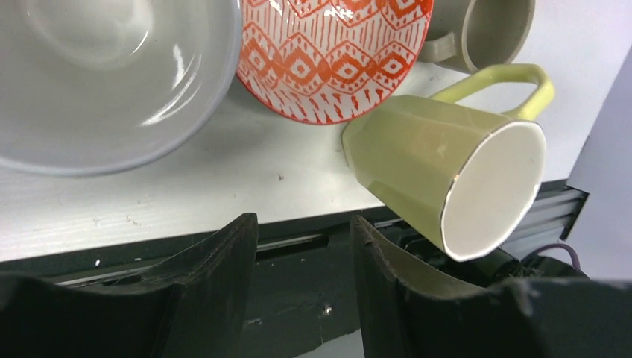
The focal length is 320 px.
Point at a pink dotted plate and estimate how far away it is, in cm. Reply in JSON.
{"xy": [330, 50], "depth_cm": 19.9}
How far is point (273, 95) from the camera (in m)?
0.159
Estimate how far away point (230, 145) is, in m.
0.210
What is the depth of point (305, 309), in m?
0.309
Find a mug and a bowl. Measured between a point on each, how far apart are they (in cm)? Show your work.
Mug: pixel (446, 158), depth ~ 16.1 cm
Bowl: pixel (117, 66), depth ~ 16.4 cm
Offset in the image plane ~ 17.4 cm
Depth offset = 16.4 - 16.1 = 0.3 cm
Straight-line distance = sqrt(offset in the image plane**2 + depth offset**2) = sqrt(17.4**2 + 0.3**2) = 17.4 cm
